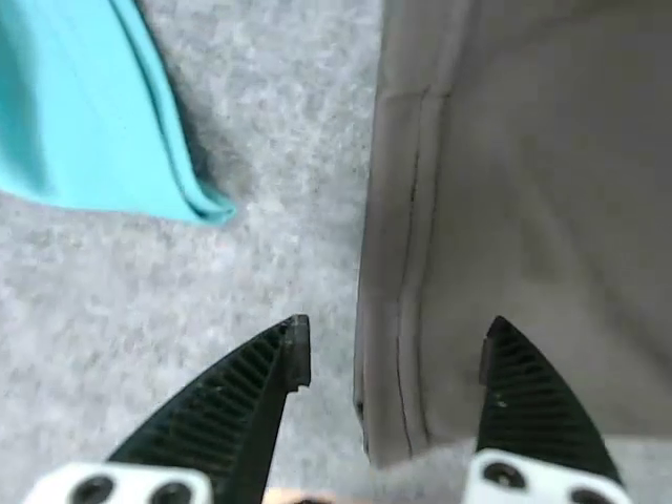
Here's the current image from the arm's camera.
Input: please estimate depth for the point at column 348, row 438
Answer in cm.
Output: 18.1 centimetres
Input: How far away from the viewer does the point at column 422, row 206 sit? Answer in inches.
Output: 5.3 inches
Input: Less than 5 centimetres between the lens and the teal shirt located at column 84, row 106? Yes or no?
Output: no
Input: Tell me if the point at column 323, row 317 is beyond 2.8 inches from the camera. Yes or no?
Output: yes
